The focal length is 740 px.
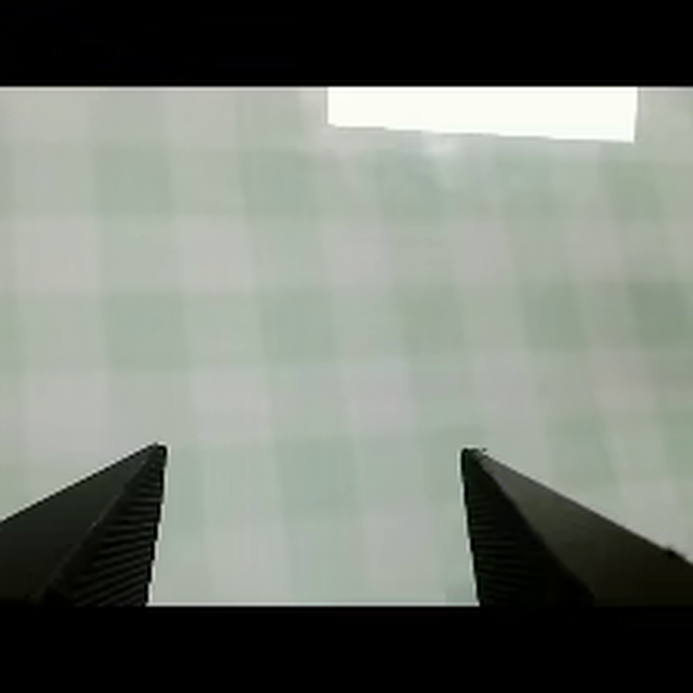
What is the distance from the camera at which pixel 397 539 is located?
371 mm

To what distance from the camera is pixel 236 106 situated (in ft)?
1.310

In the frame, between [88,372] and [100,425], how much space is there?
2.5 centimetres

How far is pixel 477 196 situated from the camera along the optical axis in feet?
1.408

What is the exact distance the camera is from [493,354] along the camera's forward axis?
40.9cm

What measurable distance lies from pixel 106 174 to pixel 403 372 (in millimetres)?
181

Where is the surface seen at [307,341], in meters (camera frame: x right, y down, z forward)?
(-0.008, -0.009, 0.381)

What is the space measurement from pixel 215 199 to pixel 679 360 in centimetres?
28.5

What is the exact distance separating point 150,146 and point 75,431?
5.85 inches

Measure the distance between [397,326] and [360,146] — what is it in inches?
4.11

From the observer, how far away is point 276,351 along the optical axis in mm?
375

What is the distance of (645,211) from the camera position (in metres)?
0.460

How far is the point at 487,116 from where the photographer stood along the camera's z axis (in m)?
0.445

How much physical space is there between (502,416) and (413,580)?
0.329ft

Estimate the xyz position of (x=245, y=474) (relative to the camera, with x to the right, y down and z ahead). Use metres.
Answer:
(-0.037, 0.056, 0.358)

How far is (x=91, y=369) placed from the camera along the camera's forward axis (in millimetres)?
348

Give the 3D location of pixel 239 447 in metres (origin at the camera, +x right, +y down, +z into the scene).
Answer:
(-0.040, 0.043, 0.360)

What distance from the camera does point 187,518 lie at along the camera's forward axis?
347 millimetres
